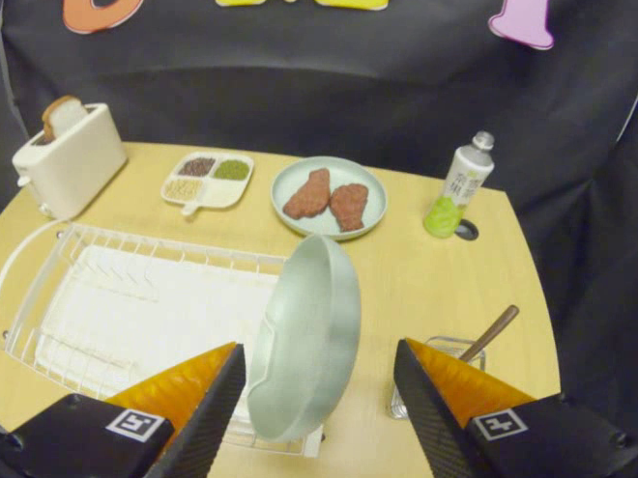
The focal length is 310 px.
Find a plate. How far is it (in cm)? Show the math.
Pixel: (346, 169)
Edge pixels: (271, 187), (385, 207)
Size in the image = √((385 - 271)² + (207 - 187)²) = 116 px
Real size ≈ 21.6 cm
Distance from the camera = focal length · real size / size in the image = 310 · 21.6 / 116 = 57.7 cm
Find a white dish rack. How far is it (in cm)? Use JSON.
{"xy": [140, 299], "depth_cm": 38.2}
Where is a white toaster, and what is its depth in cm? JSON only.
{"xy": [67, 167], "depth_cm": 40.6}
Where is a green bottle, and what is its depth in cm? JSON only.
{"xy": [471, 169], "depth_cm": 42.3}
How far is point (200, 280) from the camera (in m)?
0.420
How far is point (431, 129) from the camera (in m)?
0.673
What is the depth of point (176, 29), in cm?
49.0
